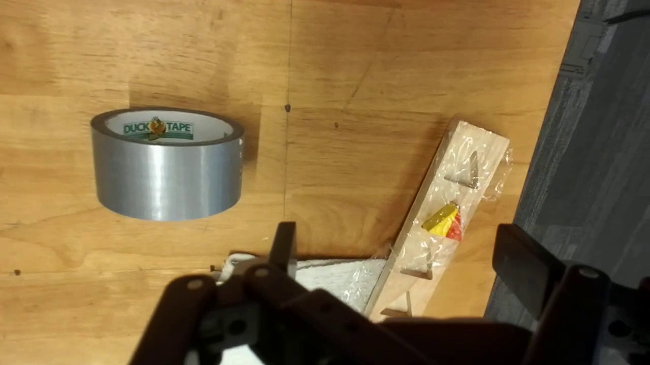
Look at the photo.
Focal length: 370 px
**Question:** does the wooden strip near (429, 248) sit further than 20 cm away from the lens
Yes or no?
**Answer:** Yes.

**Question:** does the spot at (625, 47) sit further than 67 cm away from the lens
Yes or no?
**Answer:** Yes.

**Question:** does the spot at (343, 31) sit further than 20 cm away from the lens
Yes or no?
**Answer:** Yes.

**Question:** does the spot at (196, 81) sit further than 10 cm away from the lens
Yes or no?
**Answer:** Yes.

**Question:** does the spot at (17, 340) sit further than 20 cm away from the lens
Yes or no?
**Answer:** Yes.

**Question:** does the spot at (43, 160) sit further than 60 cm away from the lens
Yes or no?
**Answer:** No.

